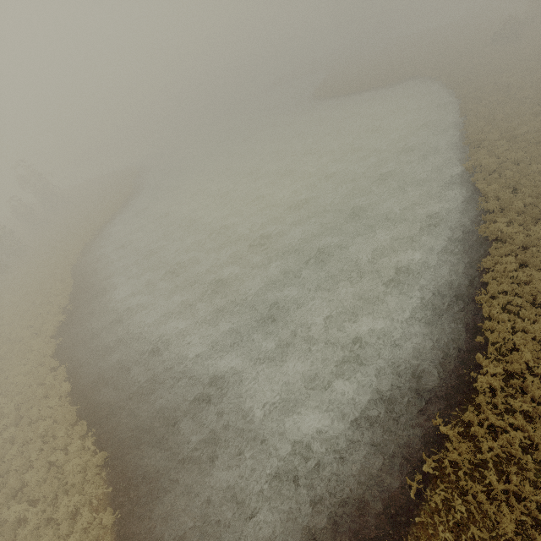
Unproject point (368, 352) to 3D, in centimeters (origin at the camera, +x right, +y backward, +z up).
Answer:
(439, -1207, -364)

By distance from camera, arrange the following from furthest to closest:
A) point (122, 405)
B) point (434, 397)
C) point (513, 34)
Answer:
point (513, 34) > point (122, 405) > point (434, 397)

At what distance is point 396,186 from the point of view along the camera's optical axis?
68.7 ft

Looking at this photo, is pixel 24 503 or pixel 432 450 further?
pixel 24 503

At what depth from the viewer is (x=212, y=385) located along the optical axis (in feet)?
43.0

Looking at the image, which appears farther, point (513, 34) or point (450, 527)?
point (513, 34)

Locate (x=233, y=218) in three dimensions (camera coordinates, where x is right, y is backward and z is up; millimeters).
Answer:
(-3432, -25250, 4853)

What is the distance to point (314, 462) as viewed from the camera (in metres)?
9.70

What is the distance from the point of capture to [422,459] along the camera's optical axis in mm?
8758

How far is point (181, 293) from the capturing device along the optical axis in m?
19.1

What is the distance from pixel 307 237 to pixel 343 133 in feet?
66.5

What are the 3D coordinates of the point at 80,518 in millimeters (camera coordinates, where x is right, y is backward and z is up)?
(-7312, -10422, -9559)

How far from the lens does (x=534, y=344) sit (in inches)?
393

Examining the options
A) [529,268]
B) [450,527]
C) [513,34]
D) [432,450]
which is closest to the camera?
[450,527]

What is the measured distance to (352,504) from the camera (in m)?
8.53

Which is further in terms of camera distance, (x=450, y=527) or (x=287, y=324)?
(x=287, y=324)

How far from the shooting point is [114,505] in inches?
413

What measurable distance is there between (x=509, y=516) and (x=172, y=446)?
37.5ft

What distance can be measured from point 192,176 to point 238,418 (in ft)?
111

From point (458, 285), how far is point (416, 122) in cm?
2301
